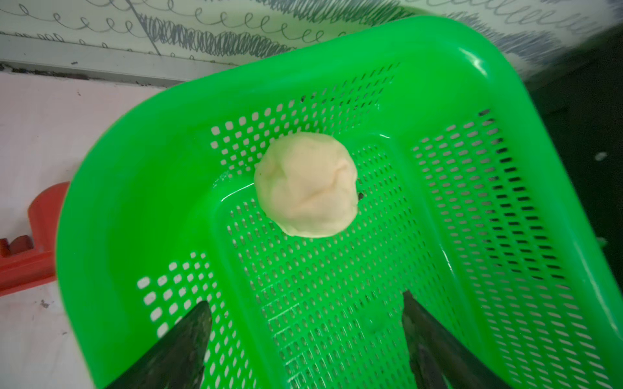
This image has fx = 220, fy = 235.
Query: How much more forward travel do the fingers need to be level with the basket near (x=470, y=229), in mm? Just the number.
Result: 92
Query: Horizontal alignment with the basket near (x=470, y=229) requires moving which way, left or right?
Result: right
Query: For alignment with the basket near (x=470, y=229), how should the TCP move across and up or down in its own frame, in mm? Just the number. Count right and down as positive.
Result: (142, 27)
